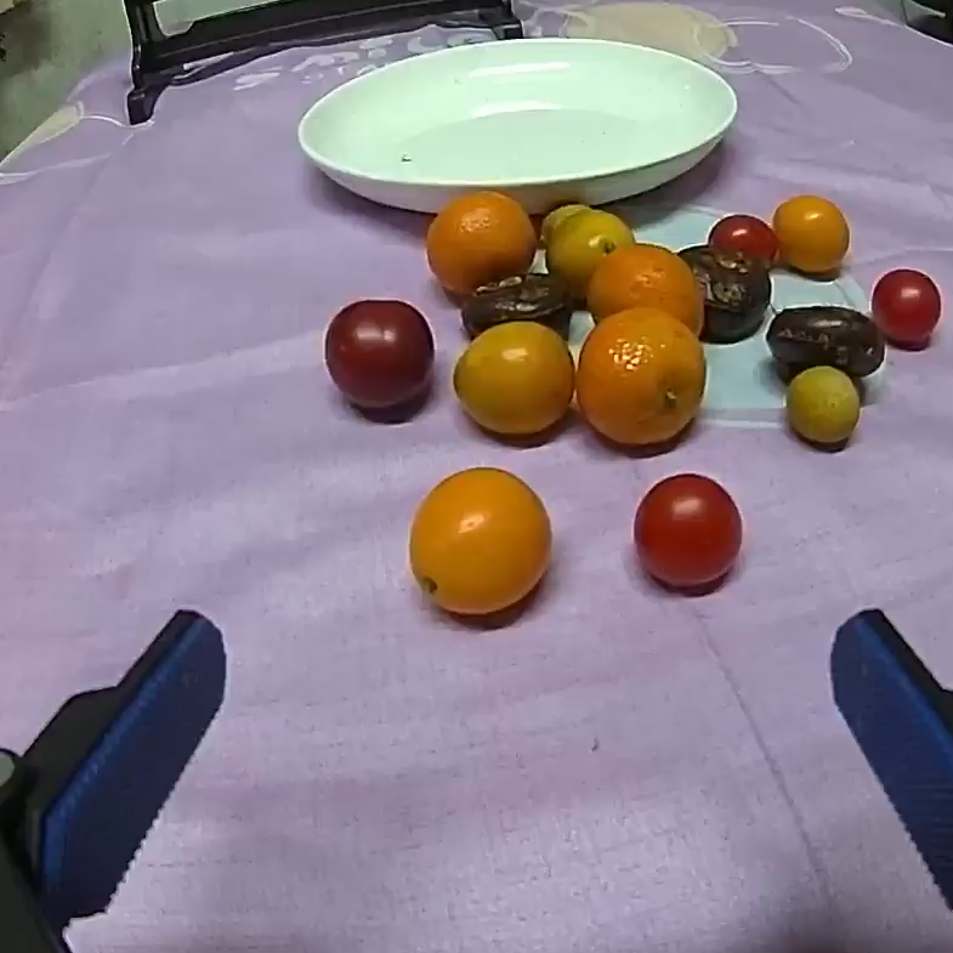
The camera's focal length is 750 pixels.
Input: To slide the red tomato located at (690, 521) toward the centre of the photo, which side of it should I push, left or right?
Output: right
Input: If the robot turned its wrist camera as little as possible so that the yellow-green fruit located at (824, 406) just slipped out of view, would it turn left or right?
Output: left
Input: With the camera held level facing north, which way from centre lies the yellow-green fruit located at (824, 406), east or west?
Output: east
